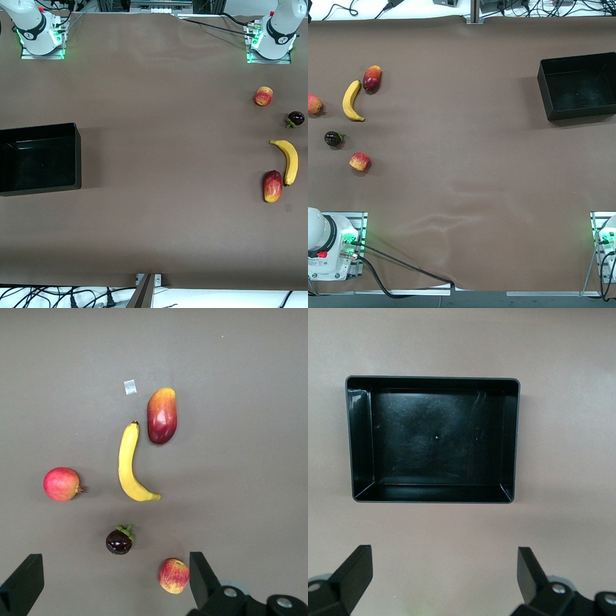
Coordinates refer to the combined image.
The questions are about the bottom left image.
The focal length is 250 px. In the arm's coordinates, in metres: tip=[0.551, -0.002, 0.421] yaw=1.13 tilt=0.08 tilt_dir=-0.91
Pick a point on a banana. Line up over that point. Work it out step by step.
Banana: pixel (125, 464)
Spot straight below the gripper: (136, 461)
Gap right in the image ~ -0.021 m
Gap up in the image ~ 0.000 m
Image right, in the arm's axes = (cos(yaw), sin(yaw)) = (cos(1.13), sin(1.13)) = (0.427, 0.904)
Image up, in the arm's axes = (-sin(yaw), cos(yaw)) = (-0.904, 0.427)
Move = gap right * image right + gap up * image up = -0.021 * (0.427, 0.904) + 0.000 * (-0.904, 0.427) = (-0.009, -0.019) m
New position = tip + move = (0.551, -0.002) + (-0.009, -0.019) = (0.542, -0.021) m
Length of the move = sqrt((-0.009)**2 + (-0.019)**2) = 0.021 m
Lined up before the move (within 0.02 m)? 0.021 >= 0.02, so no
